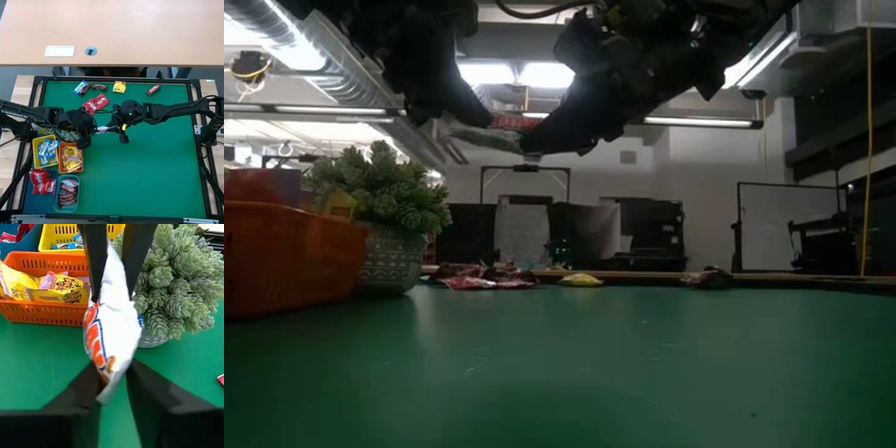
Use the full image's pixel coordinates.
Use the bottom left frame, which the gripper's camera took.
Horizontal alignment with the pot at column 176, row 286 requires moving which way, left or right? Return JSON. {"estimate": "right"}
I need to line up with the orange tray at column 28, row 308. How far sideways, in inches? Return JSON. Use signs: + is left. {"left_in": 3.7}
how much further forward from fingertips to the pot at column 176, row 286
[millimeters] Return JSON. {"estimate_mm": 98}
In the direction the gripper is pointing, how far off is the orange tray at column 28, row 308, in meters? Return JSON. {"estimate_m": 0.163}
